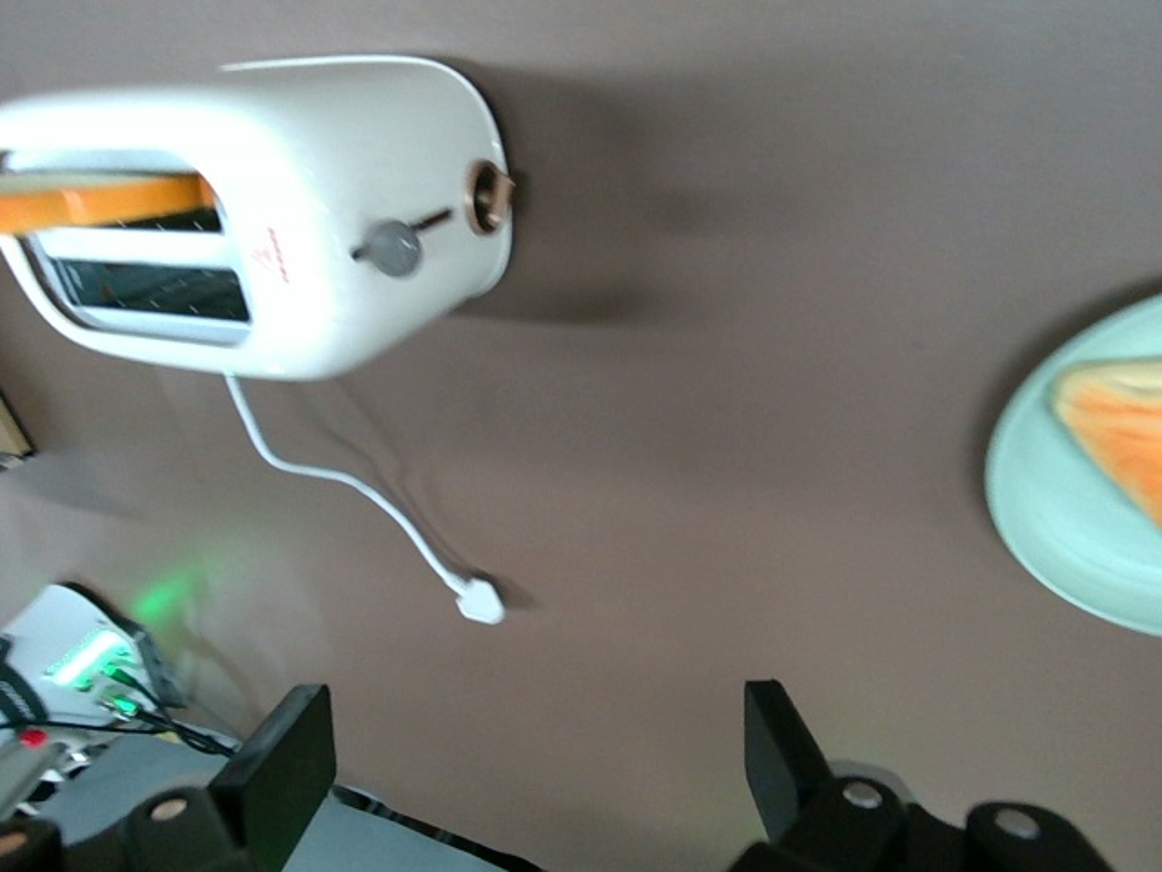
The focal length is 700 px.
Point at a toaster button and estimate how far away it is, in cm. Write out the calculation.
Location: (391, 247)
Edge pixels: (365, 233), (420, 261)
Size in pixels = √((420 − 365)² + (261 − 233)²) = 62 px
Actual size ≈ 2.6 cm
Depth = focal length × actual size / size in pixels = 700 × 2.6 / 62 = 29.4 cm
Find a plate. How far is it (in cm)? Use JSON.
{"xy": [1070, 520], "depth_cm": 37.1}
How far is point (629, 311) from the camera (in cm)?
42.2
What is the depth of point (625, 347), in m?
0.434
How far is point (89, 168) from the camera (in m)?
0.313
